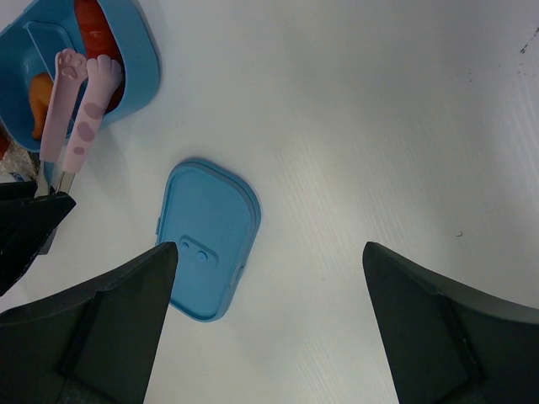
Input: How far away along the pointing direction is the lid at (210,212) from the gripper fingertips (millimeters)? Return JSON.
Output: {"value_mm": 113}
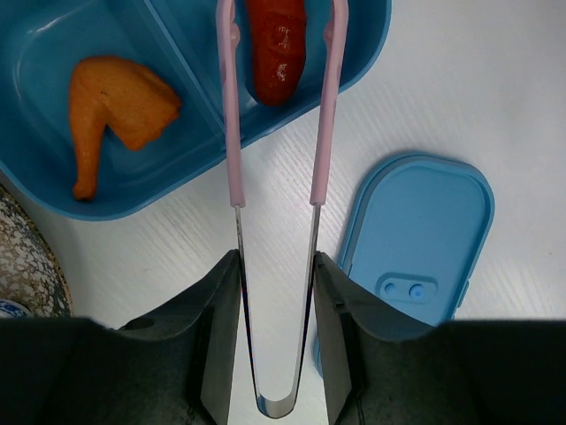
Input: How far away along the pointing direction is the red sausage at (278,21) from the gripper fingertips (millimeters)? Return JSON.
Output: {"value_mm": 90}
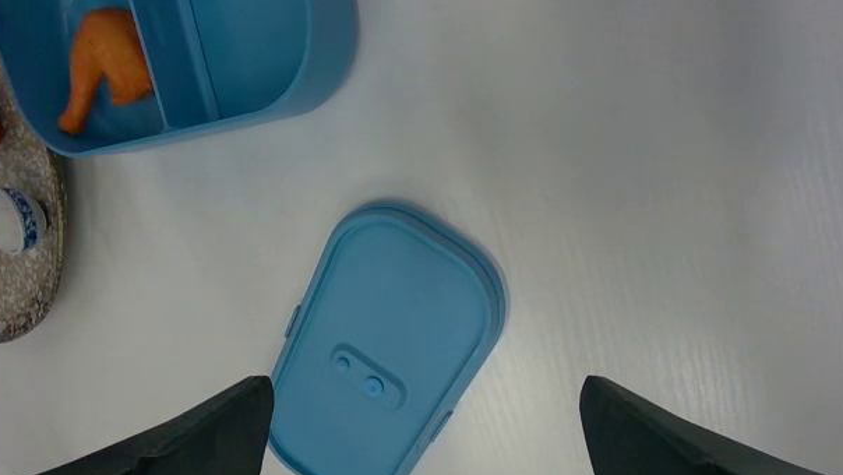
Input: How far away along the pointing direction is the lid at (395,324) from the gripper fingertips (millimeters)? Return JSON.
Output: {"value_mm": 98}
